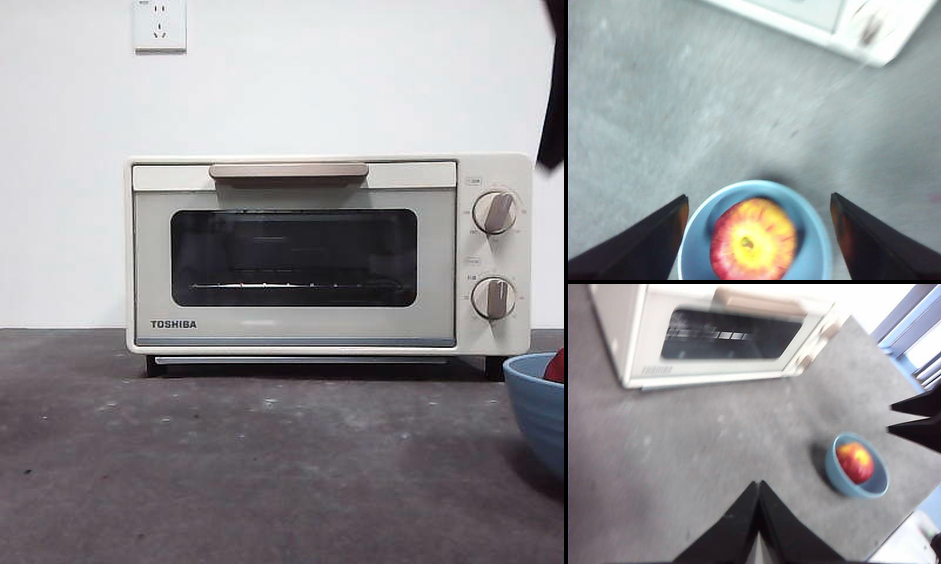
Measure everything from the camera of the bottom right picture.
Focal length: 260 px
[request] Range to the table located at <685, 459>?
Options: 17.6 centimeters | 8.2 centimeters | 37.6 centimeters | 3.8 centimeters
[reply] 37.6 centimeters
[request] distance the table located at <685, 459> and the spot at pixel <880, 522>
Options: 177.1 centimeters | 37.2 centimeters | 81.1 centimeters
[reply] 37.2 centimeters
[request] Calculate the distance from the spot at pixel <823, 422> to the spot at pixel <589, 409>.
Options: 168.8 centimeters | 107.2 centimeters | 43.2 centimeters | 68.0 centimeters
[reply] 43.2 centimeters
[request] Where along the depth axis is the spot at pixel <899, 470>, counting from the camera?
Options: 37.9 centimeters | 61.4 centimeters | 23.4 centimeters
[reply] 61.4 centimeters
